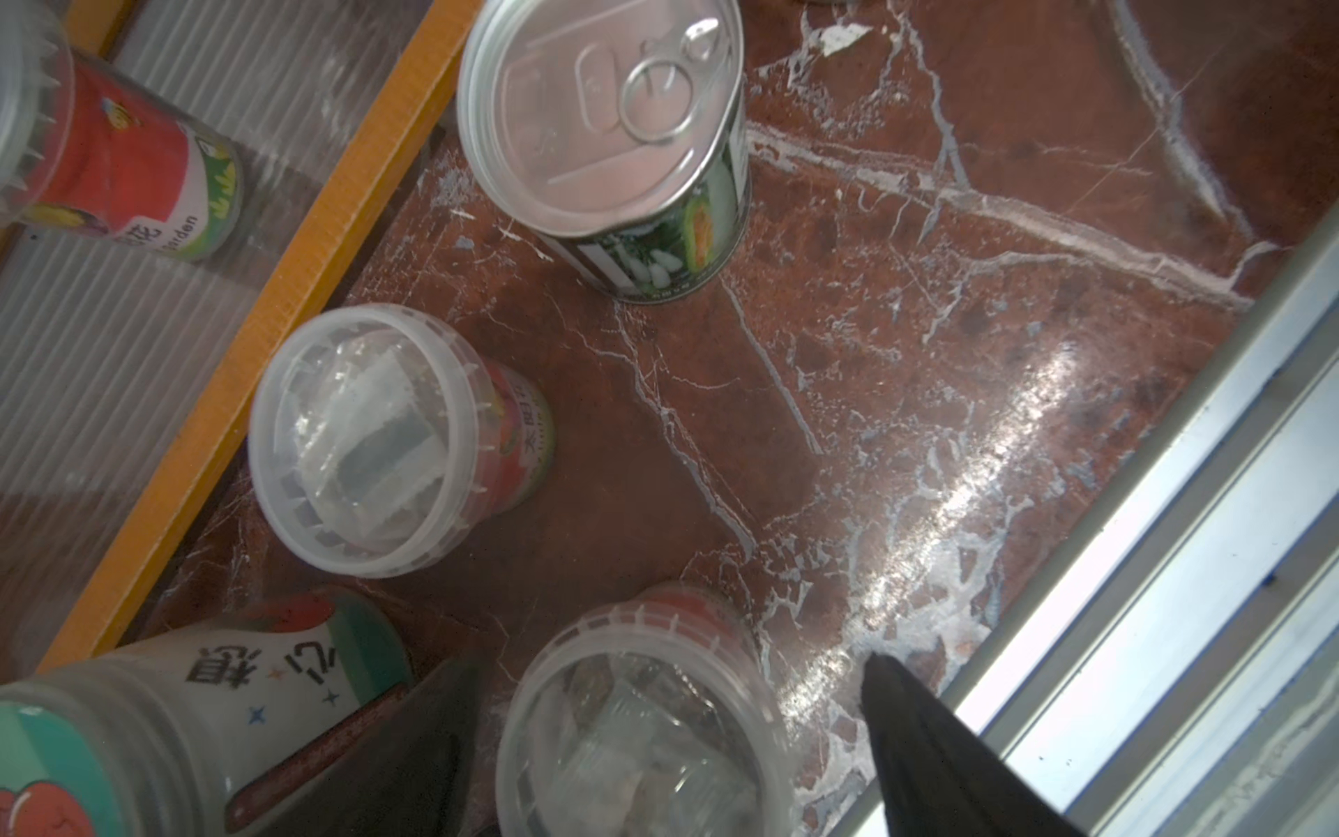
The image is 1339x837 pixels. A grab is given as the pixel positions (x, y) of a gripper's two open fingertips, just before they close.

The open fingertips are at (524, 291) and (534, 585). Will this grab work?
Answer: No

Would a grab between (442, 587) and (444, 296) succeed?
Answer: Yes

